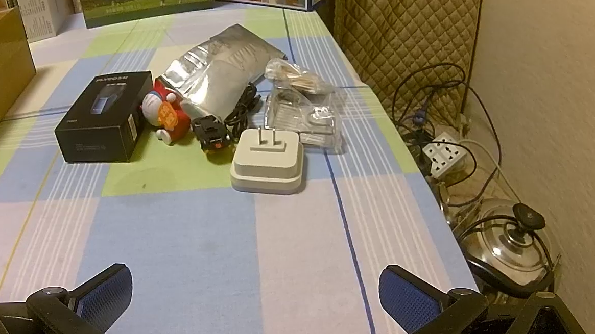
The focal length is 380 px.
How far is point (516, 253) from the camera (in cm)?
44.5
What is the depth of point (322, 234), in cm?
30.4
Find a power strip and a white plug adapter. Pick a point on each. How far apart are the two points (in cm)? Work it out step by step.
Power strip: at (445, 156), depth ≈ 75.0 cm
White plug adapter: at (269, 158), depth ≈ 33.4 cm
Offset across the image ≈ 39.5 cm
Depth offset = 75.0 − 33.4 = 41.6 cm
Distance = √(offset across the image² + depth offset²) = √(39.5² + 41.6²) = 57.4 cm
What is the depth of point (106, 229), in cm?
31.4
